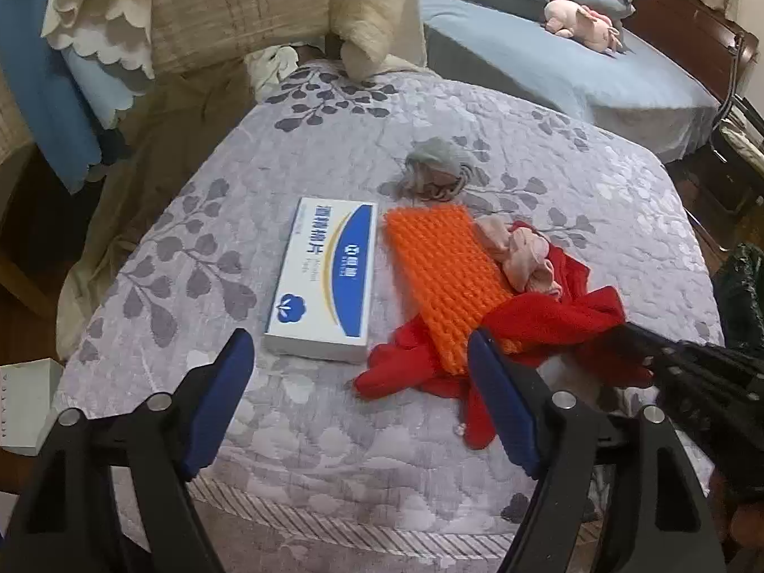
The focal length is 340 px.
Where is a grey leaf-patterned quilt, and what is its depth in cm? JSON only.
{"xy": [324, 484], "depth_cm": 15.2}
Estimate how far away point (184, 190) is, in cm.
28.4
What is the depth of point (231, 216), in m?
0.26
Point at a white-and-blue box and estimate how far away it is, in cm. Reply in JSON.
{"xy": [321, 301], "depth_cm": 18.8}
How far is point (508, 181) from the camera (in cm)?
30.9
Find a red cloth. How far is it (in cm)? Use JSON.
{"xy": [539, 322], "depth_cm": 17.6}
